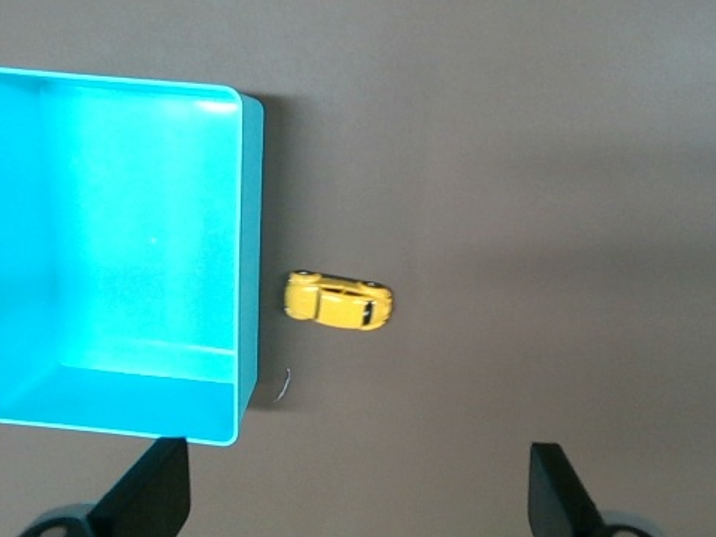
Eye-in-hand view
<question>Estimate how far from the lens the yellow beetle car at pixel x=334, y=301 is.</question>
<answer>Roughly 56.2 cm from the viewpoint.</answer>
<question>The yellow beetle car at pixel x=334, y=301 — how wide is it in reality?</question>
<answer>5.1 cm wide.</answer>
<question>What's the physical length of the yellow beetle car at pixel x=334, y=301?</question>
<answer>Looks like 10.6 cm.</answer>
